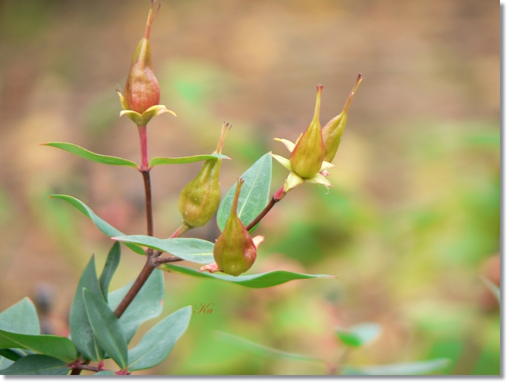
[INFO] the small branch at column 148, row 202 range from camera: 5.1 inches.
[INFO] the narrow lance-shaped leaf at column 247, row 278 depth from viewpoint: 4.9 inches.
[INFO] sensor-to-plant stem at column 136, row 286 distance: 5.2 inches.
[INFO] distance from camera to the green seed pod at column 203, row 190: 5.2 inches.
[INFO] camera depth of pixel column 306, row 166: 5.0 inches.
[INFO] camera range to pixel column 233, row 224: 4.7 inches.
